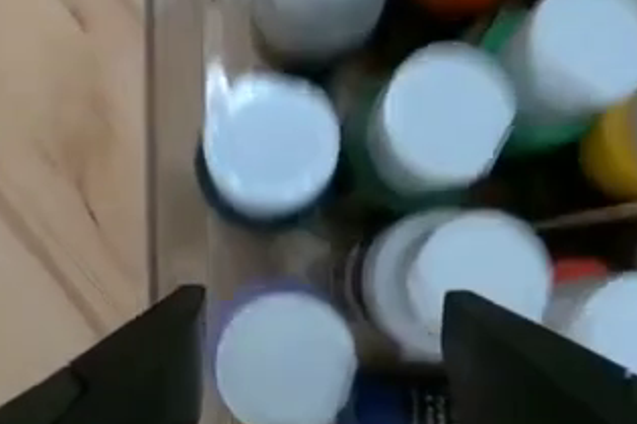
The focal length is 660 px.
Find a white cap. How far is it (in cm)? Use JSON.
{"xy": [272, 138], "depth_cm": 12.9}
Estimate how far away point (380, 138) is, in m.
0.133
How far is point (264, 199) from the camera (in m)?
0.128
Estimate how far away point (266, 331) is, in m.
0.134
